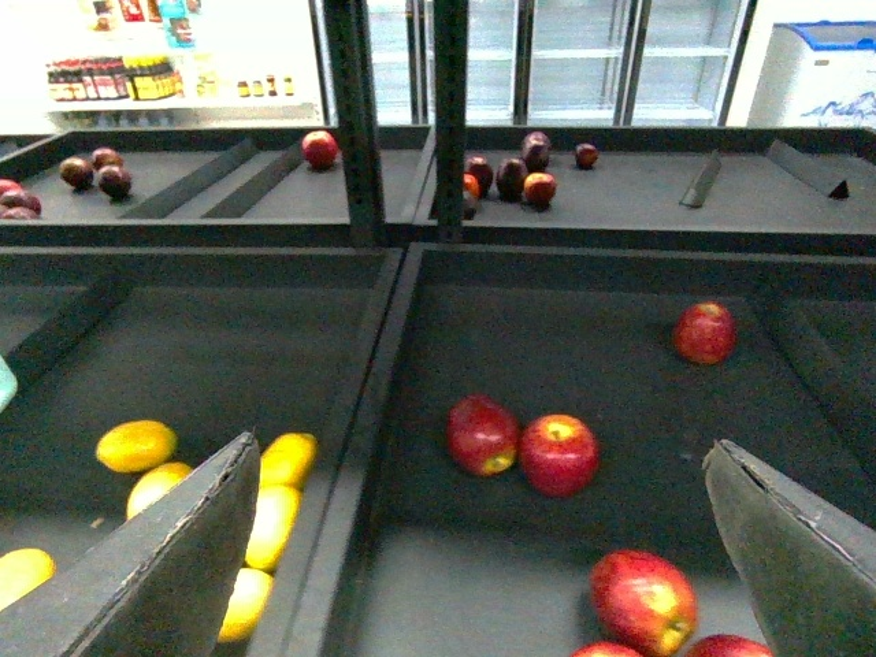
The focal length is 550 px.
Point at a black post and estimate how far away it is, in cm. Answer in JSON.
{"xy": [363, 178], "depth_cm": 87.6}
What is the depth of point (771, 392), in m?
0.726
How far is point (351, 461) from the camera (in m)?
0.526
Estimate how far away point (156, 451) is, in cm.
62.6
